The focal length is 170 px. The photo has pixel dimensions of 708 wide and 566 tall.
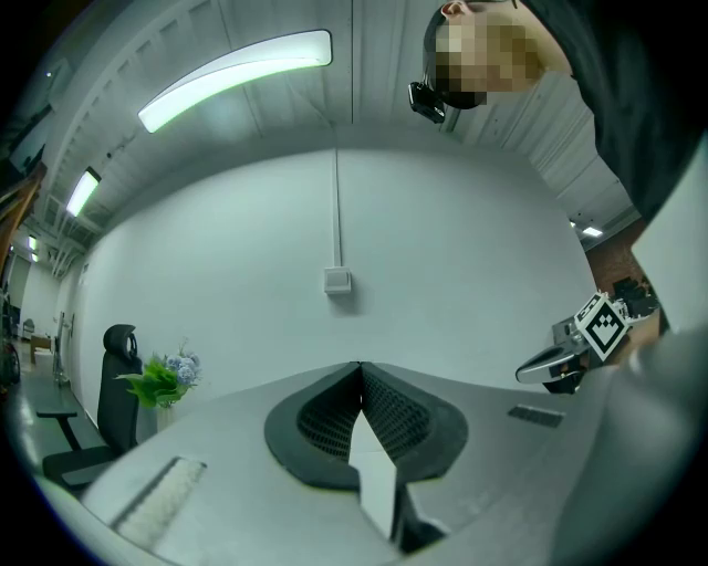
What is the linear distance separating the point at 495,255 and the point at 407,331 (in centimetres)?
52.5

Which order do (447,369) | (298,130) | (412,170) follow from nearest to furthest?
(447,369), (412,170), (298,130)

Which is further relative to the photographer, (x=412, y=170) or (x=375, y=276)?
(x=412, y=170)

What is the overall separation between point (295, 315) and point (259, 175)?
79.4 cm

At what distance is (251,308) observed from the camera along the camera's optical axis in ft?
1.749

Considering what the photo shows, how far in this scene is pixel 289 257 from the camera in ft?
1.942

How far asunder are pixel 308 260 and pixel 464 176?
95.2 cm

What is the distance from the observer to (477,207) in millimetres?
679

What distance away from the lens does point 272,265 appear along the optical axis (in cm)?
58.2

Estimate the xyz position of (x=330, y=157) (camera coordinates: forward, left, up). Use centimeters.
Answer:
(77.2, 13.8, 67.7)

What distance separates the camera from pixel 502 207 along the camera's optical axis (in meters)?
0.687

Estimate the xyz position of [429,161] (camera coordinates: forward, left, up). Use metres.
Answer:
(0.775, -0.417, 0.682)

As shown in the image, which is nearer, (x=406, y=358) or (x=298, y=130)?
(x=406, y=358)

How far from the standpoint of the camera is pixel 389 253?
0.603 m

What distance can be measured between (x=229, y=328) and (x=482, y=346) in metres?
0.921

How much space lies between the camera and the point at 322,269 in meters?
0.579

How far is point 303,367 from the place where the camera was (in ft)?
1.585
